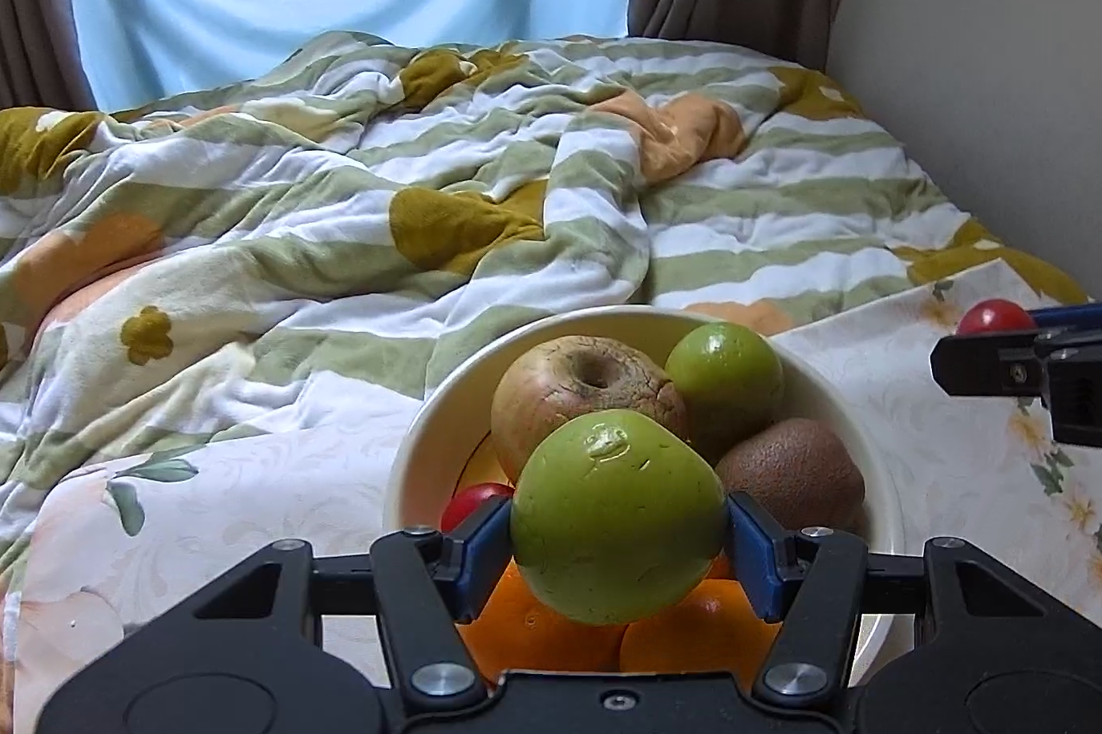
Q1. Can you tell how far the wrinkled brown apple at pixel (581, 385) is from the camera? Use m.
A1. That's 0.203 metres.

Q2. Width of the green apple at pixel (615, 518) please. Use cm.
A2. Approximately 4.9 centimetres.

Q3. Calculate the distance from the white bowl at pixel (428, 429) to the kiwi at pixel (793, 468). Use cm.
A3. Just about 14.0 centimetres.

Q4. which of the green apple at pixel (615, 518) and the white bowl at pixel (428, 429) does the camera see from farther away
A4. The white bowl is farther.

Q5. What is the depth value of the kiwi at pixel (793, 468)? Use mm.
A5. Approximately 212 millimetres.

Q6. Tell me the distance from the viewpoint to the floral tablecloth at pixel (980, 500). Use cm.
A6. 25.6 centimetres from the camera.

